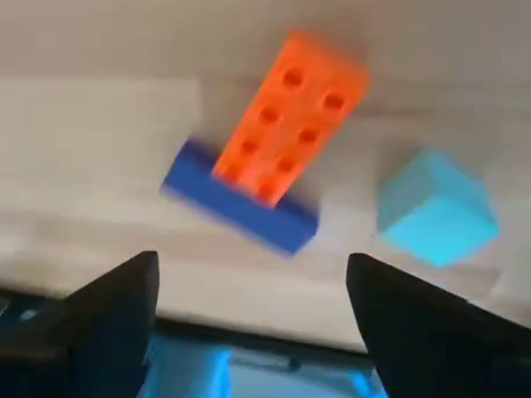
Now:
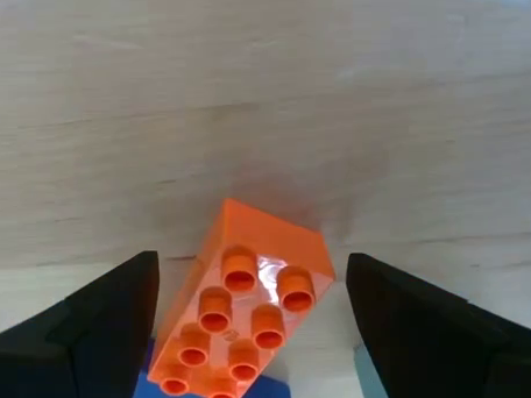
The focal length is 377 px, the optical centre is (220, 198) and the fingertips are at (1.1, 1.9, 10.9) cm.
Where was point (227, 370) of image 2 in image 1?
[273, 162]
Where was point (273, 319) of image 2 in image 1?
[313, 117]
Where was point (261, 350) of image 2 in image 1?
[301, 145]
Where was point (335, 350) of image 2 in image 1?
[362, 184]
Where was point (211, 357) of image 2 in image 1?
[262, 149]
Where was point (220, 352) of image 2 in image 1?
[271, 145]
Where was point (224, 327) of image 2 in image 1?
[276, 117]
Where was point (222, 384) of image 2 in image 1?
[268, 175]
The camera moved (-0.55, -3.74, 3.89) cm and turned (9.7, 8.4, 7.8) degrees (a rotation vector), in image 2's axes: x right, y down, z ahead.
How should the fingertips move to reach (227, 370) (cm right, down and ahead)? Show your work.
In image 1: (273, 162)
Lens distortion: small
Corrected for the turn = (273, 162) rotated by (-9.7, -8.4, -7.8) degrees = (216, 223)
Parallax in y = 223 - 370 = -147 px
Pixels from centre = 223 - 198 = 25 px
Depth = (focal length × move down - pixels from centre × move ahead) / parallax = (377 × (-3.74) - 25 × 3.89) / (-147) = (-1409.98 - 97.25) / (-147) = -1507.23 / (-147) = 10.3 cm
Right of the camera = (x - centre x) × depth / focal length = (227 - 220) × 10.3 / 377 = 0.2 cm
Down from the camera = (y - centre y) × depth / focal length = (370 - 198) × 10.3 / 377 = 4.7 cm
Offset = (right, down, depth) - fingertips = (0.2, 4.7, 10.3) - (1.1, 1.9, 10.9) = (-0.9, 2.8, -0.6) cm
Would the fingertips close on that exact spot? no
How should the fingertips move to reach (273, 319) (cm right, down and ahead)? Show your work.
In image 1: (313, 117)
Lens distortion: small
Corrected for the turn = (313, 117) rotated by (-9.7, -8.4, -7.8) degrees = (248, 175)
Parallax in y = 175 - 319 = -144 px
Pixels from centre = 175 - 198 = -23 px
Depth = (focal length × move down - pixels from centre × move ahead) / parallax = (377 × (-3.74) - (-23) × 3.89) / (-144) = (-1409.98 - (-89.47)) / (-144) = -1320.51 / (-144) = 9.2 cm
Right of the camera = (x - centre x) × depth / focal length = (273 - 220) × 9.2 / 377 = 1.3 cm
Down from the camera = (y - centre y) × depth / focal length = (319 - 198) × 9.2 / 377 = 3.0 cm
Offset = (right, down, depth) - fingertips = (1.3, 3.0, 9.2) - (1.1, 1.9, 10.9) = (0.2, 1.1, -1.7) cm
Would the fingertips close on that exact spot? yes
